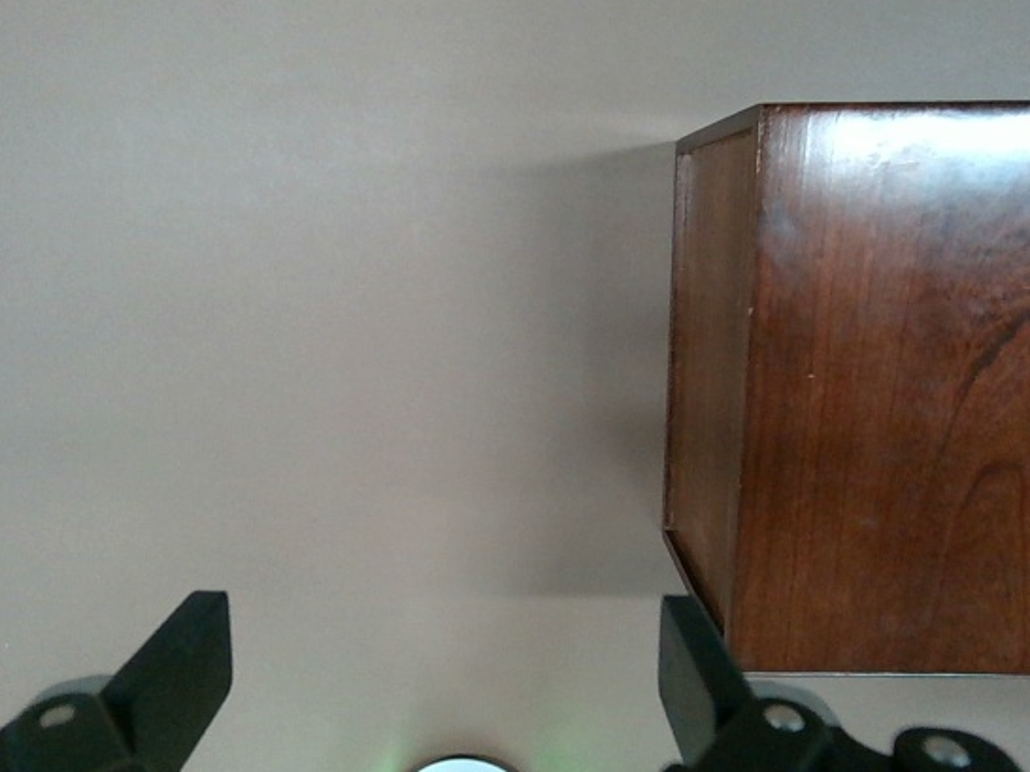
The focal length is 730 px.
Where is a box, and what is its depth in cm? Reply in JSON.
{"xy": [900, 387], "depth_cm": 41.9}
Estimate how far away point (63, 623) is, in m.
0.703
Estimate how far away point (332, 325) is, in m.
0.640
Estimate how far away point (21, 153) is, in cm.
62.0
